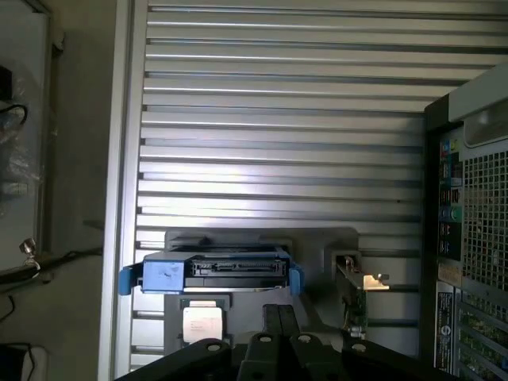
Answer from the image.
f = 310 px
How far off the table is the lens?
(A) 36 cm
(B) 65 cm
A
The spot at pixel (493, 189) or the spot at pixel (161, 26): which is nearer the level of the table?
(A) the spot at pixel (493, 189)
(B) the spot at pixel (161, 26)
B
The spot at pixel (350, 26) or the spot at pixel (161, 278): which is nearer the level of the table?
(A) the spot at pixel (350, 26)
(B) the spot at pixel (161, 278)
A
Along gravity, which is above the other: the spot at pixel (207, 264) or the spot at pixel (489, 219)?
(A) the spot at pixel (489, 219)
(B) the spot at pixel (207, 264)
B
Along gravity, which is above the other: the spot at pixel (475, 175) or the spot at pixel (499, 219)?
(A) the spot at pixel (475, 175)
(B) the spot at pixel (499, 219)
B
